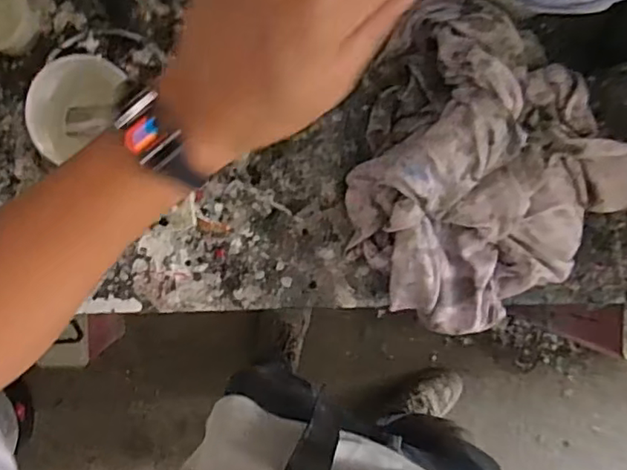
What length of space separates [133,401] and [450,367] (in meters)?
0.734

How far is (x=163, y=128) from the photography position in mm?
288

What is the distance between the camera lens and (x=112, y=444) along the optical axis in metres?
1.301

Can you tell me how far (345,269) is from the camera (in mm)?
640

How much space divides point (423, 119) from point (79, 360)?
76.9 centimetres

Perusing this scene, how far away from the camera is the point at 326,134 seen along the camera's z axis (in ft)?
2.052

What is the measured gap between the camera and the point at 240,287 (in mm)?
629

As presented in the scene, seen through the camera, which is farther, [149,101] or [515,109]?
[515,109]

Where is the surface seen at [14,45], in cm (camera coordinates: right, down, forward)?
(-28.7, -18.0, 53.8)

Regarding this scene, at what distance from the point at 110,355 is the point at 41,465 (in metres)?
0.311

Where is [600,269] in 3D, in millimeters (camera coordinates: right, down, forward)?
(288, 40, 662)

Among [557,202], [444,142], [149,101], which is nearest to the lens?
[149,101]

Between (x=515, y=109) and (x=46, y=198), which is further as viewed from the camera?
(x=515, y=109)

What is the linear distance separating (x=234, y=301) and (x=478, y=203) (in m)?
0.261

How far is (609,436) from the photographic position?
1.408 meters

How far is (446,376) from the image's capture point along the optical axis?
1.334 m

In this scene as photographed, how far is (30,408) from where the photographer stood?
4.023 feet

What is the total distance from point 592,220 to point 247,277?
1.137 ft

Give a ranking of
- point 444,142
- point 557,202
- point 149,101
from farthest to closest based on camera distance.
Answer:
1. point 557,202
2. point 444,142
3. point 149,101

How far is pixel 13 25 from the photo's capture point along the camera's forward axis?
20.70 inches

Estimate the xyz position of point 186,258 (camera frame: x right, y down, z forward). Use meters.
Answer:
(-0.139, 0.027, 0.618)

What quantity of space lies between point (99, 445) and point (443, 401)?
2.624 ft

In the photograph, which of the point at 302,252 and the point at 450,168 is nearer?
the point at 450,168
